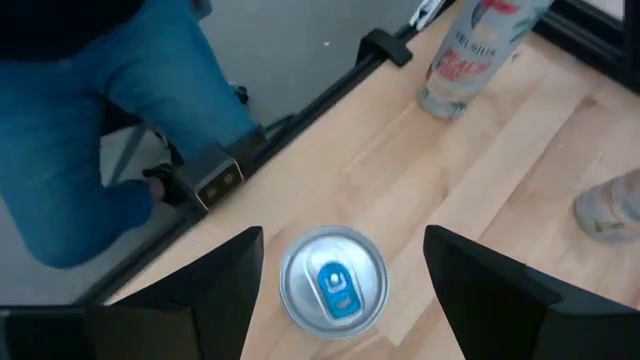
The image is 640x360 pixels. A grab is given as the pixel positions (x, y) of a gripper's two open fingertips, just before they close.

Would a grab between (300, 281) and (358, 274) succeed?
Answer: No

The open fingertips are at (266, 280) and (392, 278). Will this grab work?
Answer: Yes

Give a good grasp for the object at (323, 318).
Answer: [[286, 234], [379, 341]]

